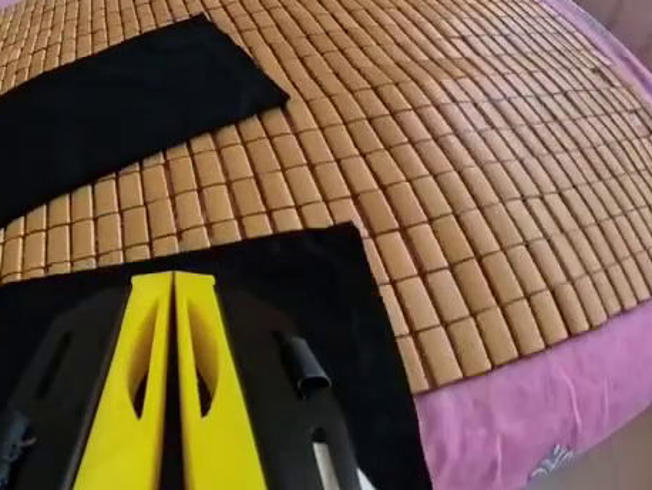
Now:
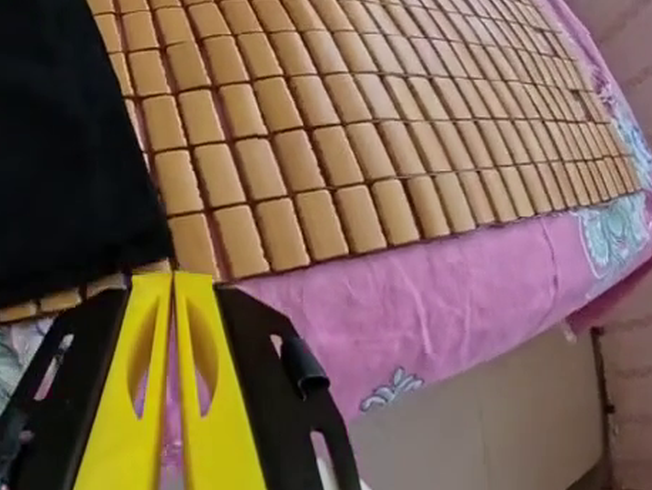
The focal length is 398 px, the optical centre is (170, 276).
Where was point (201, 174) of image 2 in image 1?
[406, 304]
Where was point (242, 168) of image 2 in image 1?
[435, 297]
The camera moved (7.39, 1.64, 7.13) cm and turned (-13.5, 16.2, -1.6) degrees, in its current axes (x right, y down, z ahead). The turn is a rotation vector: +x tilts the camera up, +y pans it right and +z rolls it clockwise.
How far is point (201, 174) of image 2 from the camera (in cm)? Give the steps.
In image 1: (406, 304)
Lens distortion: too large to triangulate
Depth ≈ 22.2 cm
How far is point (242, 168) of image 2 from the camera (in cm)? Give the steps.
In image 1: (435, 297)
Lens distortion: too large to triangulate
Depth ≈ 22.3 cm
